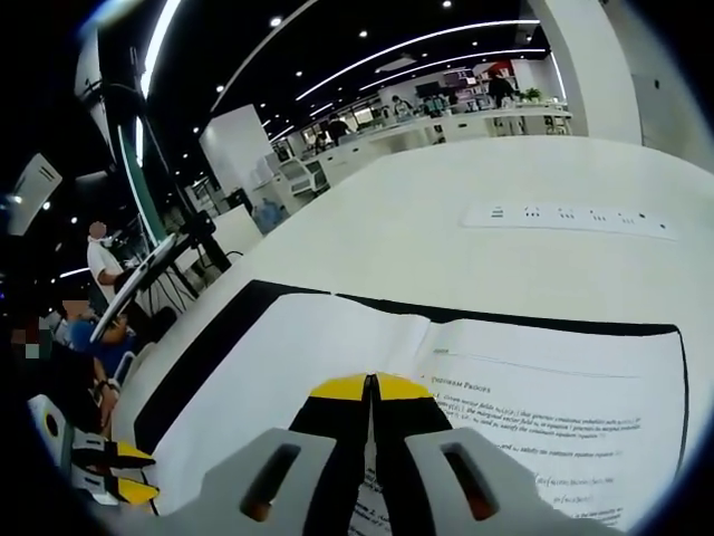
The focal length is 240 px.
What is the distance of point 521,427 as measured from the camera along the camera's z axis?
2.76 inches

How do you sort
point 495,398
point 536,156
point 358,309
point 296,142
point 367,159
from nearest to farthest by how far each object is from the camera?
1. point 495,398
2. point 358,309
3. point 536,156
4. point 367,159
5. point 296,142

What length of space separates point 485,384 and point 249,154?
15.948 ft

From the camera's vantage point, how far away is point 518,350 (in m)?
0.10

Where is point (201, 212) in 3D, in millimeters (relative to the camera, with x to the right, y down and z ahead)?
(-384, -141, 437)

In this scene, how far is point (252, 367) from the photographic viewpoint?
17.8 centimetres

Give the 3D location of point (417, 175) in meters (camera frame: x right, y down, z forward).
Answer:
(0.107, -0.204, 0.457)

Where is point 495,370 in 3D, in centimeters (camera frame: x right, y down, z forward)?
(6.5, 4.9, 9.9)

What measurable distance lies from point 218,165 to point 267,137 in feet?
3.80

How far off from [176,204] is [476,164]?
0.64 metres

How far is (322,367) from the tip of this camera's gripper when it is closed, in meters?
0.04

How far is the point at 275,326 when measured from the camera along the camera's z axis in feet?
0.71

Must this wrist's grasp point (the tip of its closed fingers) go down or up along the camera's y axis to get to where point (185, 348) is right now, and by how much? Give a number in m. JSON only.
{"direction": "down", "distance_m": 0.049}

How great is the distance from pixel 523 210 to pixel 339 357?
0.805ft

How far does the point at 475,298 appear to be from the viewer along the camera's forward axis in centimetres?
15.7

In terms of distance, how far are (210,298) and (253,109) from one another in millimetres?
5129

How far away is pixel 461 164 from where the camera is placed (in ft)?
1.42

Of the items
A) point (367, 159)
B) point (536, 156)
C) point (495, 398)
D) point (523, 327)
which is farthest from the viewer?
point (367, 159)

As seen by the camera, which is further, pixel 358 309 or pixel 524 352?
pixel 358 309

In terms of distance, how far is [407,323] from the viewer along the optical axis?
0.493 feet

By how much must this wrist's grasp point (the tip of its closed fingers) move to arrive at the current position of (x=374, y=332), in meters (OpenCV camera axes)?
(0.001, -0.021, 0.033)

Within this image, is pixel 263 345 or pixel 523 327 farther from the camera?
pixel 263 345

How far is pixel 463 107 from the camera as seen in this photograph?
2.78 m

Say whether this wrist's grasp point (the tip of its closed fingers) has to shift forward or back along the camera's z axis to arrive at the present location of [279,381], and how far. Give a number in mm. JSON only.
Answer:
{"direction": "forward", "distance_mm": 28}

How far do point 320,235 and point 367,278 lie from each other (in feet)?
0.58

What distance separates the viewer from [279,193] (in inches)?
126.27

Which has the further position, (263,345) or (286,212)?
(286,212)
